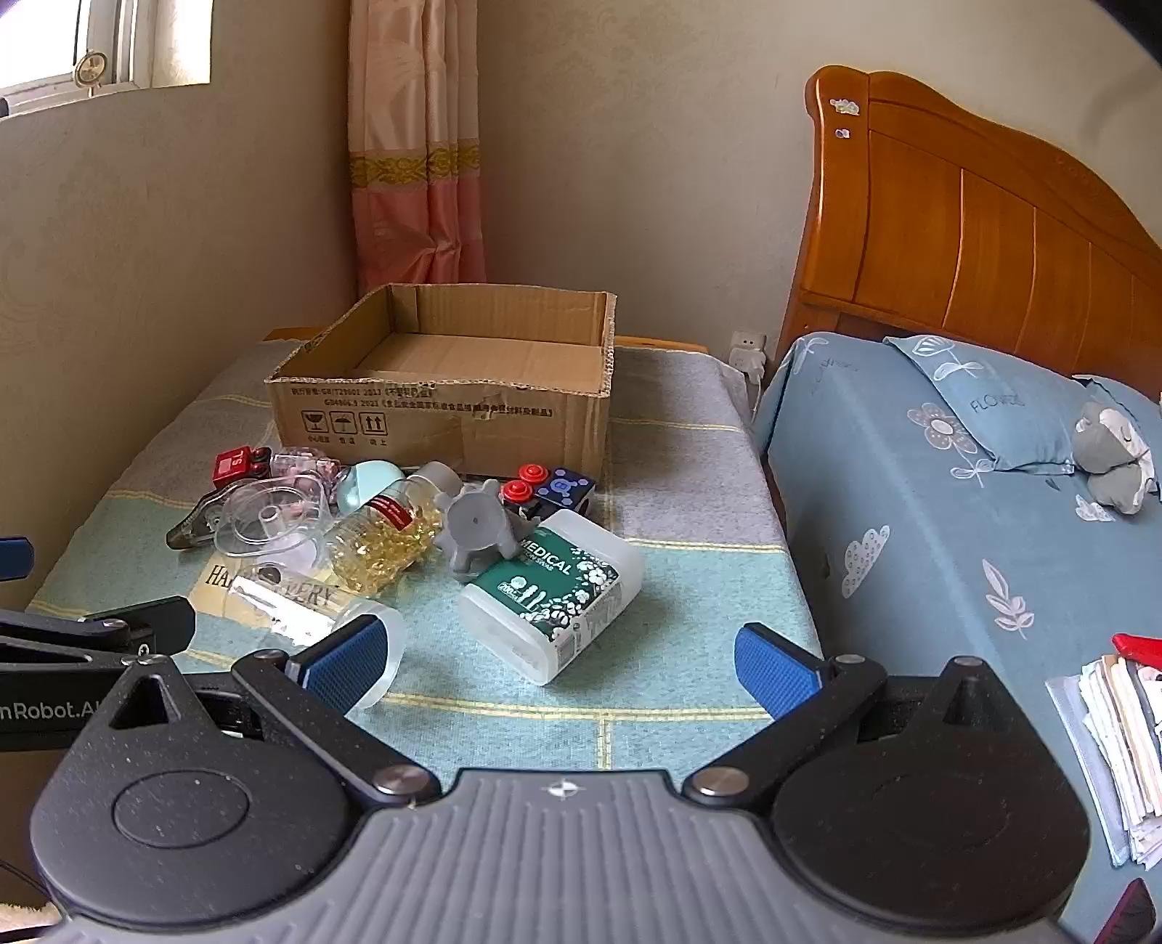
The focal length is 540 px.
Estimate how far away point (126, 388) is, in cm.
42.5
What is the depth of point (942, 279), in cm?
90.3
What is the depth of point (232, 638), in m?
0.27
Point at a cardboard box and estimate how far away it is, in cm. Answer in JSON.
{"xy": [409, 361], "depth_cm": 51.5}
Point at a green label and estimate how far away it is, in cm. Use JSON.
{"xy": [554, 584], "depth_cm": 27.1}
